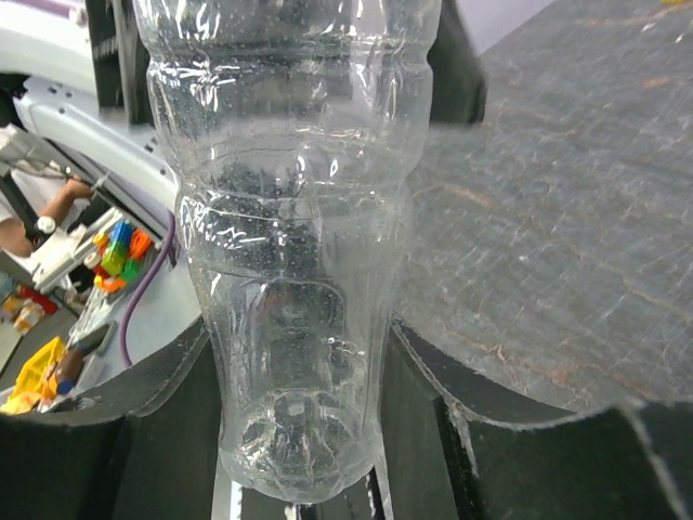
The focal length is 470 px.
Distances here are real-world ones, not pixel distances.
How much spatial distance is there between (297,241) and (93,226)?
139.3cm

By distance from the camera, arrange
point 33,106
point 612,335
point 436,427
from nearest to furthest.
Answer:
1. point 436,427
2. point 612,335
3. point 33,106

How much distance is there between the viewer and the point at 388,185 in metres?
0.108

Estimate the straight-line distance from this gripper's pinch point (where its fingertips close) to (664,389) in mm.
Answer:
220

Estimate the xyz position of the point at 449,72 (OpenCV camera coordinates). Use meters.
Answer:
(0.030, -0.056, 0.142)

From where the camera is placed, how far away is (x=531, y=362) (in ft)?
1.024

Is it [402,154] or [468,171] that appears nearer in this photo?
[402,154]

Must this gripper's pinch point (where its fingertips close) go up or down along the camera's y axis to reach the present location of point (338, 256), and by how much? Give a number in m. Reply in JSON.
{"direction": "up", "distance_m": 0.018}

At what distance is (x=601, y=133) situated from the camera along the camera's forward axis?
1.356 feet

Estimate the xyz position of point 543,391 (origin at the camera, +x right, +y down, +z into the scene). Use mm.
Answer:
(119, 80, 295)

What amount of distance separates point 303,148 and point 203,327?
5.2 centimetres

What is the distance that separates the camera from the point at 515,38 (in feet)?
2.013

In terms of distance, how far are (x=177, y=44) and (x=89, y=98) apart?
1.326 ft

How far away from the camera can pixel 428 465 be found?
0.261ft

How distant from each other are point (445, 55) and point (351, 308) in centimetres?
8.4

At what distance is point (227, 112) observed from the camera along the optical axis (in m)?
0.093

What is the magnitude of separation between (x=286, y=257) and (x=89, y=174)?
2.437ft

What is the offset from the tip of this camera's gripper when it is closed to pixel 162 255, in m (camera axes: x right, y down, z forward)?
(-0.314, -0.026, 0.662)

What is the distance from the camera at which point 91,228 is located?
129.9cm

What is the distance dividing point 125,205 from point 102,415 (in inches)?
30.88

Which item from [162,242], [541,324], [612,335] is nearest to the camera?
[612,335]

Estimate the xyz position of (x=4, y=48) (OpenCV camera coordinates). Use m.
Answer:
(-0.273, -0.169, 0.349)

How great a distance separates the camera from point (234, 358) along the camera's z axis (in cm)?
11.5

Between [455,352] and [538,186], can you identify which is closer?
[455,352]

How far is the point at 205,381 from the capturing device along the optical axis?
0.333ft

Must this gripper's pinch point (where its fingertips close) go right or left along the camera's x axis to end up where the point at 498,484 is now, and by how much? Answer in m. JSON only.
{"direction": "right", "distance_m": 0.033}

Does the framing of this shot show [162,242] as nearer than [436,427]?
No
